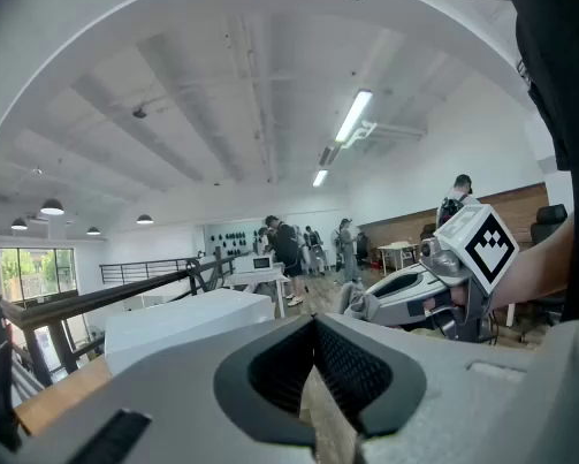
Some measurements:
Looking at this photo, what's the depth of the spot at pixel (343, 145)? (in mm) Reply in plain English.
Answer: Relative to the camera, the spot at pixel (343, 145) sits at a depth of 3019 millimeters.
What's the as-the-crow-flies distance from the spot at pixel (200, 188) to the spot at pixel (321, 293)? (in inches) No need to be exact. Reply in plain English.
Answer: A straight line from the spot at pixel (200, 188) to the spot at pixel (321, 293) would be 216 inches long.
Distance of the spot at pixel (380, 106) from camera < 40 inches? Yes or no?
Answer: No
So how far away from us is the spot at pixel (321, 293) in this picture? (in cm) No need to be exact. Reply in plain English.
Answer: The depth of the spot at pixel (321, 293) is 365 centimeters.
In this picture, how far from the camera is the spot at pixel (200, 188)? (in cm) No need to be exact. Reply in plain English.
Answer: From where the picture was taken, the spot at pixel (200, 188) is about 608 centimeters away.
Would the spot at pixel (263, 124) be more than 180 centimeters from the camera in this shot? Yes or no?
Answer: Yes
